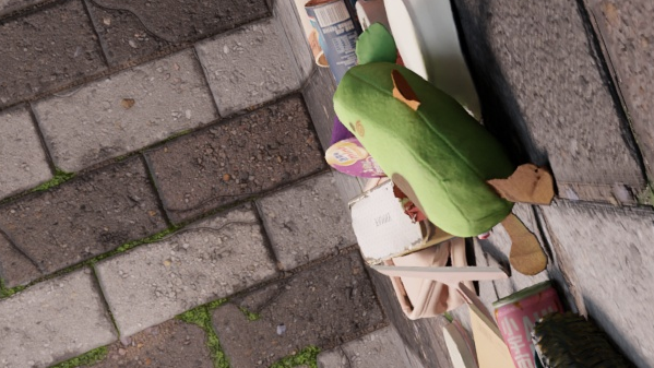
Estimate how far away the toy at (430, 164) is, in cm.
84.2
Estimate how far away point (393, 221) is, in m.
1.101
